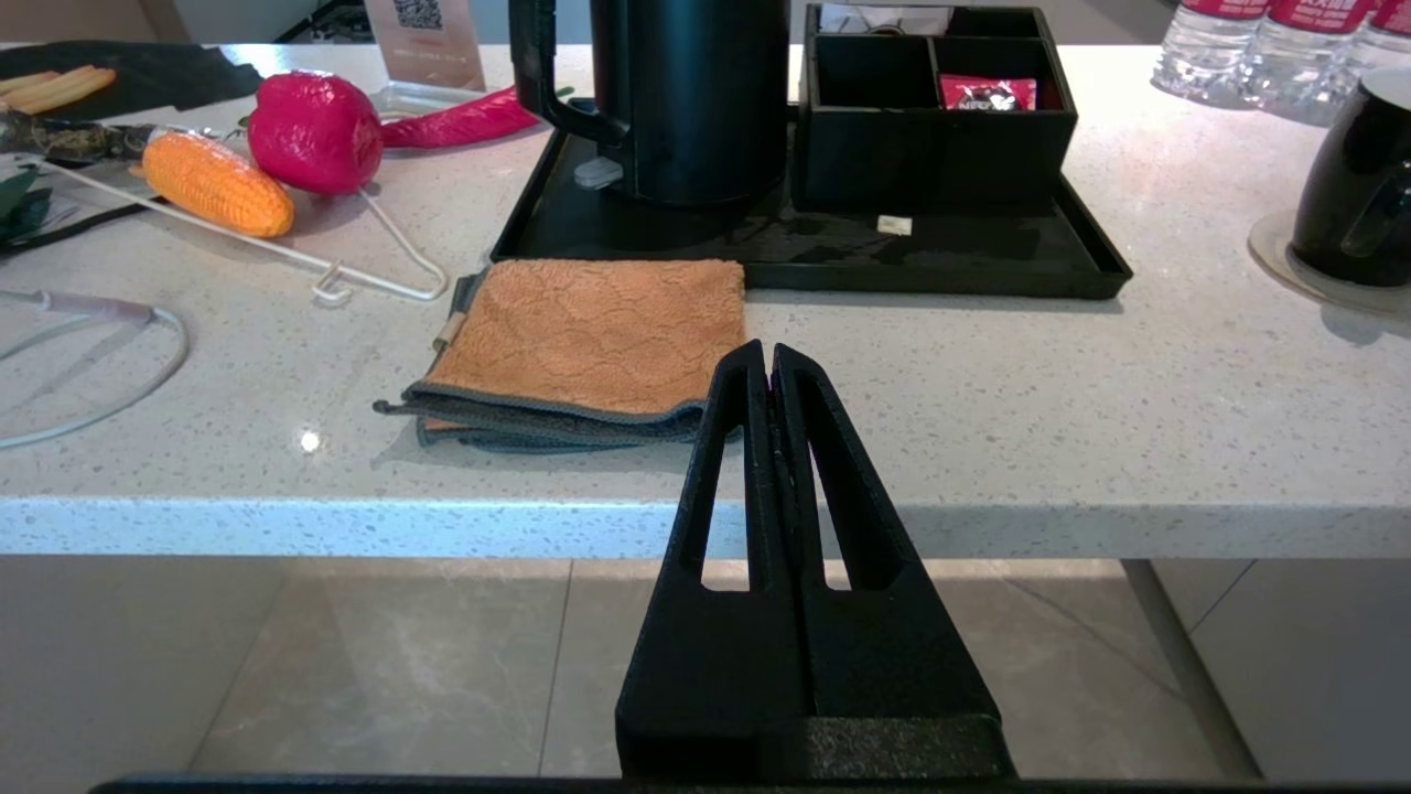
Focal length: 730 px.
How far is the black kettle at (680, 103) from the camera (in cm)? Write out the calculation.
Physical span ≈ 16.8 cm
Edges: (521, 103), (786, 103)
Span in the image = 786 − 521 = 265 px
Distance = focal length × physical span / span in the image = 730 × 16.8 / 265 = 46.3 cm
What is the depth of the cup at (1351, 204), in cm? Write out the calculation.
Physical span ≈ 10.2 cm
Edges: (1351, 96), (1351, 281)
Span in the image = 281 − 96 = 185 px
Distance = focal length × physical span / span in the image = 730 × 10.2 / 185 = 40.2 cm
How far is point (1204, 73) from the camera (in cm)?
63.0
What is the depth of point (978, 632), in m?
1.22
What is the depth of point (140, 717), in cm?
98.1
